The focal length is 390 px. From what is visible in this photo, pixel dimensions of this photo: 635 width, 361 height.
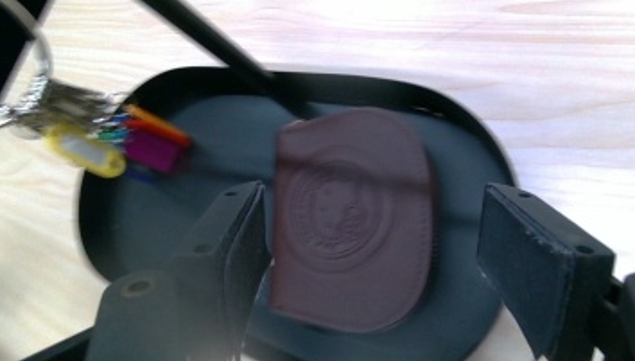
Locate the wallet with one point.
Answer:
(352,216)

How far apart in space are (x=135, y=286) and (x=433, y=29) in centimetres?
22.1

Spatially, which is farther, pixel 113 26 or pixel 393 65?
pixel 113 26

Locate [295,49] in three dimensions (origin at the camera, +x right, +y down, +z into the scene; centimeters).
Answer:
(-1.5, -9.3, 27.9)

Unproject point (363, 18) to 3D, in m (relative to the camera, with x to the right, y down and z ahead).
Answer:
(0.031, -0.107, 0.259)

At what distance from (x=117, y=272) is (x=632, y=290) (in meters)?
0.292

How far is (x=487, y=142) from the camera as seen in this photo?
0.189 meters

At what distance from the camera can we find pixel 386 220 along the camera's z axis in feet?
0.592

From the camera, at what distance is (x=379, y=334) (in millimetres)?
192

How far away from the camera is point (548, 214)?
81 millimetres

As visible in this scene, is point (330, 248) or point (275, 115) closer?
point (330, 248)

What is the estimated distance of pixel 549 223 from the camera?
7.7 cm

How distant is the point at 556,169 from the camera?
179 millimetres

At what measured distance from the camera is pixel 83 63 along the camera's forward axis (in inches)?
15.93

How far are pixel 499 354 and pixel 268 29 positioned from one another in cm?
26.0

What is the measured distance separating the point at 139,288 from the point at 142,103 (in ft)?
0.877

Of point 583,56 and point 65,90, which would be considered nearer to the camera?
point 583,56

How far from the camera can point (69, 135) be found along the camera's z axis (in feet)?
0.766
